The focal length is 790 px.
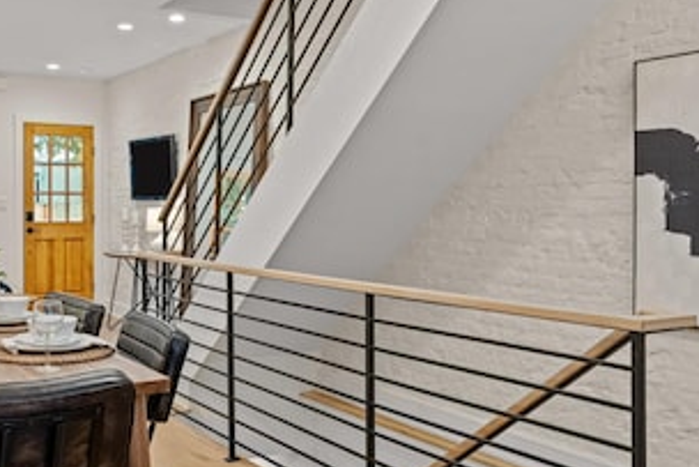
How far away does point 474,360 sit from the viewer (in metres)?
4.38

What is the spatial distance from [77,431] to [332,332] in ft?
11.2

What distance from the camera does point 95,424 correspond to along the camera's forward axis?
5.15 ft

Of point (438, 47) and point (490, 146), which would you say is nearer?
point (438, 47)

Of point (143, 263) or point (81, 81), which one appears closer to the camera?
point (143, 263)

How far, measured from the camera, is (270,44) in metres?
5.87

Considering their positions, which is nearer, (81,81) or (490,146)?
(490,146)

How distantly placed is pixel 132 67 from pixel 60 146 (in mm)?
1336

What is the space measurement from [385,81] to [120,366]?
1.64 m

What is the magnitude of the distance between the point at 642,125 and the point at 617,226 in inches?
17.5

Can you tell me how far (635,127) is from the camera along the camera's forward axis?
140 inches

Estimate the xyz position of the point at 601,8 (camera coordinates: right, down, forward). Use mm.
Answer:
(1070, -986, 3685)

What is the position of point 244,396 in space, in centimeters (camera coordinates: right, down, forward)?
(-66, 102, 491)

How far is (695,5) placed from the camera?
3395mm

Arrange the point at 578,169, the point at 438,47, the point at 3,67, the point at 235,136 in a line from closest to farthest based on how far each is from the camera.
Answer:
the point at 438,47 → the point at 578,169 → the point at 235,136 → the point at 3,67

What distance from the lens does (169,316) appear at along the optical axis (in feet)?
15.6

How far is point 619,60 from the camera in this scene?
364cm

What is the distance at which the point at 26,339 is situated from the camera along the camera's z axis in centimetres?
217

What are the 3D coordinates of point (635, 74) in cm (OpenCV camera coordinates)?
(117, -67, 356)

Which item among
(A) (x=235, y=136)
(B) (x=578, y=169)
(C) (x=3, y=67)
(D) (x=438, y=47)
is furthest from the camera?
(C) (x=3, y=67)

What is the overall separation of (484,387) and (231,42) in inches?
143

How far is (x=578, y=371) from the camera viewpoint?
8.21 ft

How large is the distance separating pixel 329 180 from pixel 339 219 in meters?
0.41
